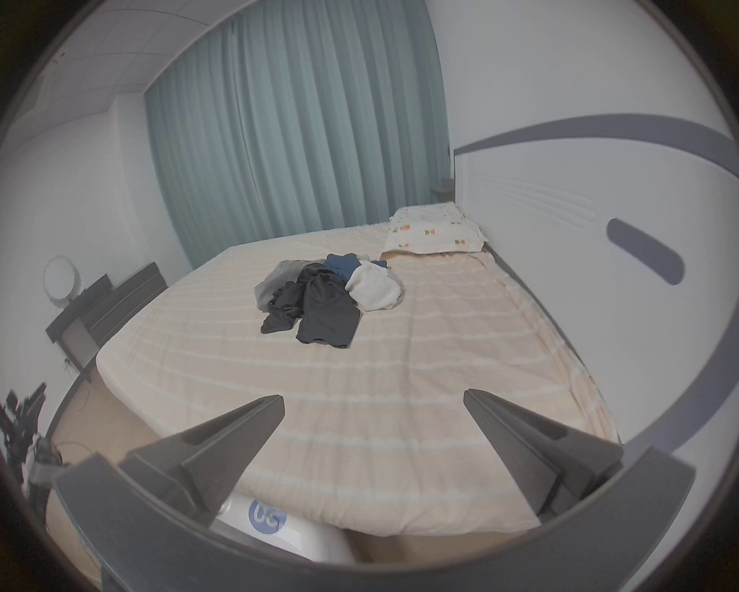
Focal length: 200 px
For the point at (349,216) and the point at (397,303), whose distance to the camera is larger?
the point at (349,216)
how far the point at (306,149) from the point at (368,479)
[cm]
194 cm
If I'm looking through this camera, how far away is the point at (306,149)? [cm]
137 cm
